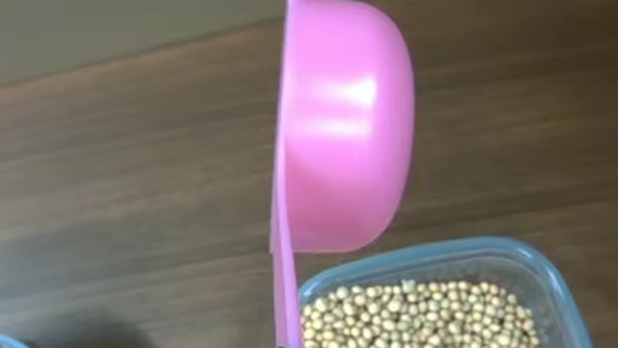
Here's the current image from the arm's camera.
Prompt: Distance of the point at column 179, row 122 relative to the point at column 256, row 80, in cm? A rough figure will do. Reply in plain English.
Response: The segment joining the point at column 256, row 80 and the point at column 179, row 122 has a length of 8 cm.

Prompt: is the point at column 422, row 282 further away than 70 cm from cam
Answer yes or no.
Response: No.

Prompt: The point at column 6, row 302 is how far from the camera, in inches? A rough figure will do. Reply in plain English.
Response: The point at column 6, row 302 appears at a camera distance of 18 in.

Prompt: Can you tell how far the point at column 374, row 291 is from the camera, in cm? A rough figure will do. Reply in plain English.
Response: The point at column 374, row 291 is at a depth of 35 cm.

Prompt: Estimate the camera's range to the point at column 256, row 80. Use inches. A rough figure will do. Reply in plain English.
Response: From where the picture was taken, the point at column 256, row 80 is about 21 in away.

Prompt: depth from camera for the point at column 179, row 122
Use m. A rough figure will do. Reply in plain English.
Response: The distance between the lens and the point at column 179, row 122 is 0.52 m.

